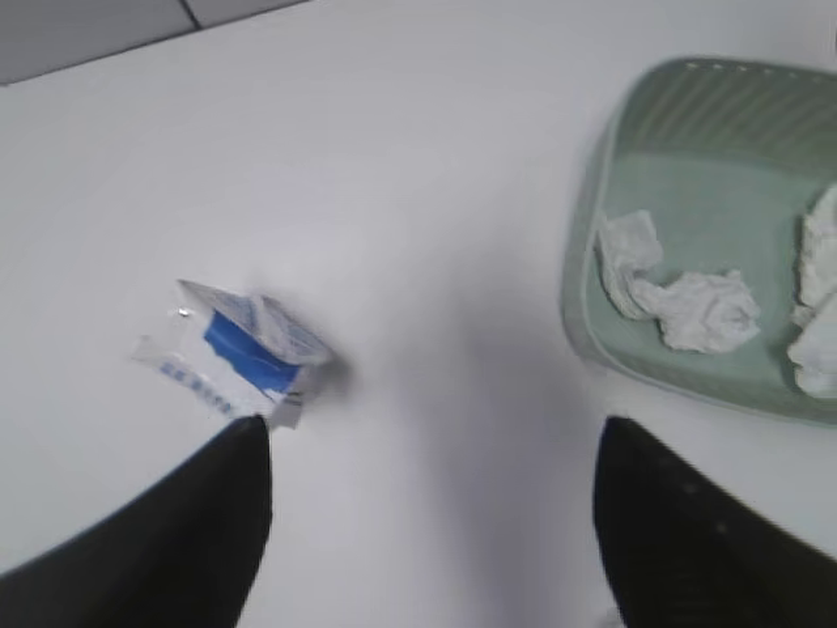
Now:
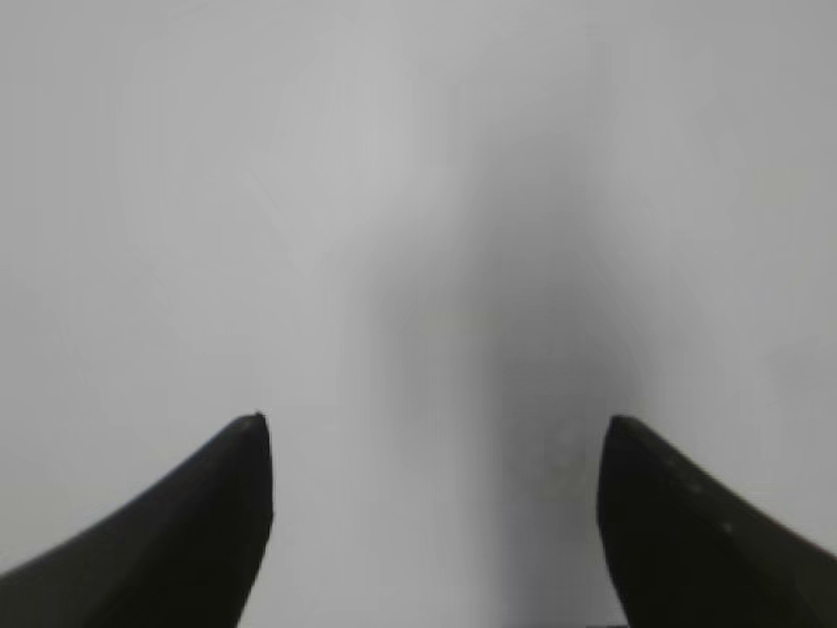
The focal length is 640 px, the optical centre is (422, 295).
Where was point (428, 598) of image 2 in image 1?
out of view
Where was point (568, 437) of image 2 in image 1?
out of view
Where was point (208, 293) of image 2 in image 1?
out of view
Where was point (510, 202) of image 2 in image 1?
out of view
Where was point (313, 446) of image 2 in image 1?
out of view
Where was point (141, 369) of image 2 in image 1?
out of view
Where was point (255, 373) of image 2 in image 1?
out of view
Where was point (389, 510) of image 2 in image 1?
out of view
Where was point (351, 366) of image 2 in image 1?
out of view
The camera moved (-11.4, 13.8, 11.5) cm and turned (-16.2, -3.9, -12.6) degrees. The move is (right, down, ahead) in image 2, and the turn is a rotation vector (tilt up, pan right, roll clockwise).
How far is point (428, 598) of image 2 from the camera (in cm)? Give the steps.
Same point in image 1: out of view, so can't triangulate
Depth ≈ 32.0 cm
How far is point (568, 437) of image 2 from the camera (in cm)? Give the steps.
Same point in image 1: out of view, so can't triangulate
Depth ≈ 29.7 cm
